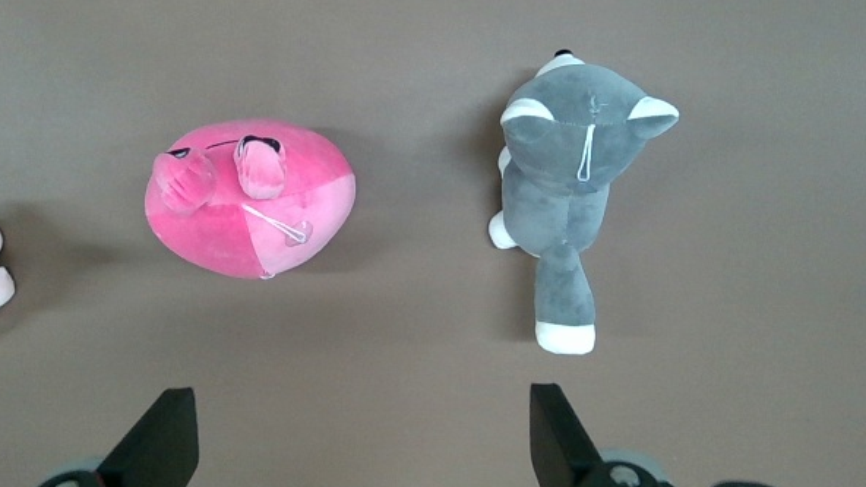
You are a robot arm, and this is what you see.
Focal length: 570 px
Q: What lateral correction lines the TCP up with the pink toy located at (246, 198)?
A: 10.9 centimetres left
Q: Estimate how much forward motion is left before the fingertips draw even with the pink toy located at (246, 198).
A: 28.8 centimetres
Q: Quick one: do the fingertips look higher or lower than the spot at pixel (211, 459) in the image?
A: higher
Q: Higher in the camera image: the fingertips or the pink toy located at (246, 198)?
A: the pink toy located at (246, 198)
